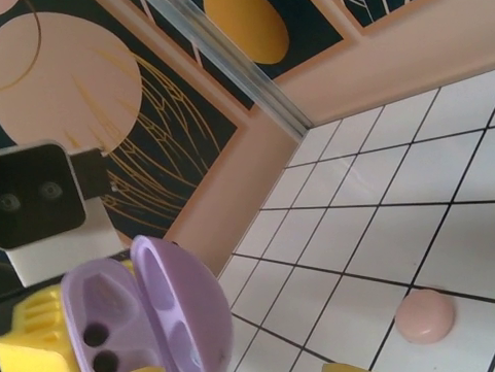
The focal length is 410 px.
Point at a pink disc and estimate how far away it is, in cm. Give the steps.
Pixel: (423, 316)
Edge pixels: (398, 308), (453, 326)
Apparent span = sqrt((453 - 398)^2 + (326 - 308)^2) = 58 px
Real span ≈ 4.7 cm
Distance = focal length * real span / apparent span = 410 * 4.7 / 58 = 33.2 cm
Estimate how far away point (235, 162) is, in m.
0.831
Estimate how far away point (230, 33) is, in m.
0.763
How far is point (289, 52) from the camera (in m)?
0.720
